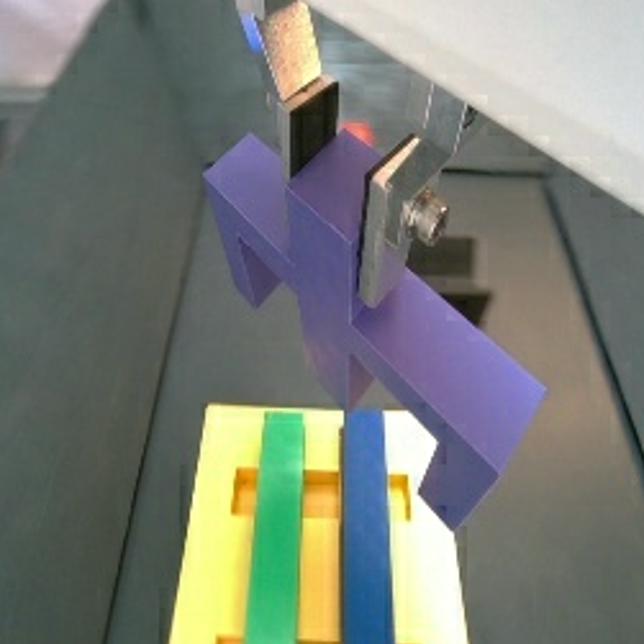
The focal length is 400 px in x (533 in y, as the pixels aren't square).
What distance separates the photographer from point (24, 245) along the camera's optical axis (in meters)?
0.387

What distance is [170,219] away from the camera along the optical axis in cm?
54.9

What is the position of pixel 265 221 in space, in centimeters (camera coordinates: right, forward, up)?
(-2.6, 18.4, 3.4)

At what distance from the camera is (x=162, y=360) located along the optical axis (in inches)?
18.89

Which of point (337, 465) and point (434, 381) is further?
point (337, 465)

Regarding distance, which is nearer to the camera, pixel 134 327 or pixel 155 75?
pixel 134 327

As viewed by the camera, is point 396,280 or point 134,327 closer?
point 396,280

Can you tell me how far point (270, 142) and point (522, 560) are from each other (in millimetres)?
543

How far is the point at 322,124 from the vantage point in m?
0.143

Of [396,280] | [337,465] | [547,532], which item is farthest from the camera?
[547,532]

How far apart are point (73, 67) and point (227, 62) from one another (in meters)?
0.216

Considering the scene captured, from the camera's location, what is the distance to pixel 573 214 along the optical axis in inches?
23.21

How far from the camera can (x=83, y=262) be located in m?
0.430

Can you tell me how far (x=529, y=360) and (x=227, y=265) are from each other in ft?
1.317

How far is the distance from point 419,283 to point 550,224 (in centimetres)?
53.6

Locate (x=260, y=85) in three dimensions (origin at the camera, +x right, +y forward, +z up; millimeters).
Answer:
(-97, 627, 278)

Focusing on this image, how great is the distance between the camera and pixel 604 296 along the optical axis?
517mm

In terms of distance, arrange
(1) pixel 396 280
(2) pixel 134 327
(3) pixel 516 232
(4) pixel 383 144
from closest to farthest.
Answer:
1. (1) pixel 396 280
2. (2) pixel 134 327
3. (3) pixel 516 232
4. (4) pixel 383 144

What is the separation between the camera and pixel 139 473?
0.420 m

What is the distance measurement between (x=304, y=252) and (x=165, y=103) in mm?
555

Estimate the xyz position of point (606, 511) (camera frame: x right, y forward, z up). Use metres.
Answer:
(0.289, 0.407, -0.144)

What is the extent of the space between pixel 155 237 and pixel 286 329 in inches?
7.65

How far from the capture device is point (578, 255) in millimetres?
564
